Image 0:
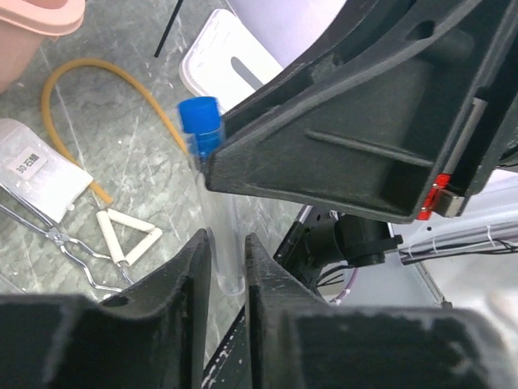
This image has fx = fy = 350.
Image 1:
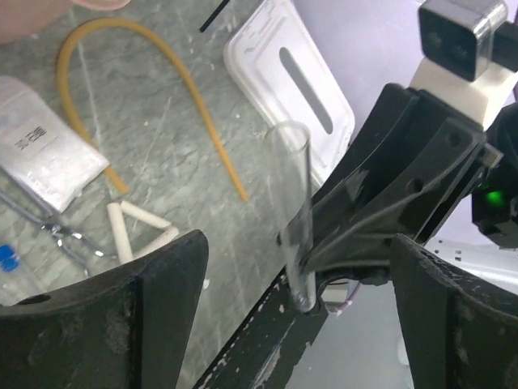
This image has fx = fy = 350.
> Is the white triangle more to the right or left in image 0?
Left.
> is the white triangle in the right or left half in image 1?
Left.
